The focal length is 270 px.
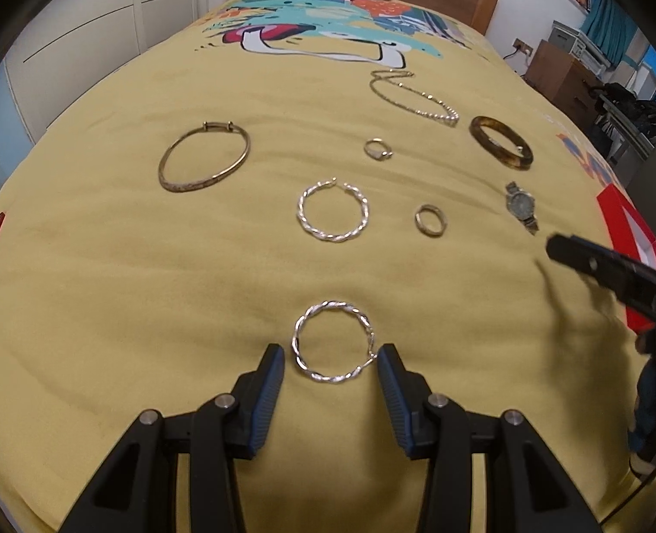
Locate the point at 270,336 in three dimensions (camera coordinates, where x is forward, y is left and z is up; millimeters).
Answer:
(111, 25, -30)

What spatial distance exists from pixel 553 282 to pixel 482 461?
0.129m

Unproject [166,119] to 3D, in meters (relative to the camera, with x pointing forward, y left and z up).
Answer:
(0.188, 0.152, 0.141)

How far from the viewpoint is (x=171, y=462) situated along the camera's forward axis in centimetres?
5.6

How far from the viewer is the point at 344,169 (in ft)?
0.529

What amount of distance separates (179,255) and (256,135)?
104 millimetres

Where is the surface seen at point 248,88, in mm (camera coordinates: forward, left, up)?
(210, 78, 175)

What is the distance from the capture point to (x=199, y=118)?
18.5 cm

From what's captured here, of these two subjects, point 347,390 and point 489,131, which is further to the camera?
point 489,131

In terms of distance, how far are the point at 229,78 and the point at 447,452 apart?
34.2 cm

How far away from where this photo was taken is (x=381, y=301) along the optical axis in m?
0.123

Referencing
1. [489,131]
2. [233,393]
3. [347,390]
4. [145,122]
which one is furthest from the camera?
[489,131]

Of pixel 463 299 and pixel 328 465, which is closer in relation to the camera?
pixel 328 465

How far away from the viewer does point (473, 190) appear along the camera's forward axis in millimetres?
166

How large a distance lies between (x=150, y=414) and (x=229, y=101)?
0.242 metres

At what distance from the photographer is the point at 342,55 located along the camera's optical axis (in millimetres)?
276

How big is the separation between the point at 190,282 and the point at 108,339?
0.190ft

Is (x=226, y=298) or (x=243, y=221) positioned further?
(x=243, y=221)

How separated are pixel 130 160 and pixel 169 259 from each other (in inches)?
4.76

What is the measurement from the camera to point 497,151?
19.6 cm

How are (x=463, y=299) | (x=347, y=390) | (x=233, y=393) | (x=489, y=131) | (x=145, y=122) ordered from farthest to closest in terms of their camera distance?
(x=489, y=131) > (x=145, y=122) > (x=463, y=299) > (x=347, y=390) > (x=233, y=393)

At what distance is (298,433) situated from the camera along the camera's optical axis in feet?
0.303

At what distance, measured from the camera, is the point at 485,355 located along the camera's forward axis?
11.3 cm
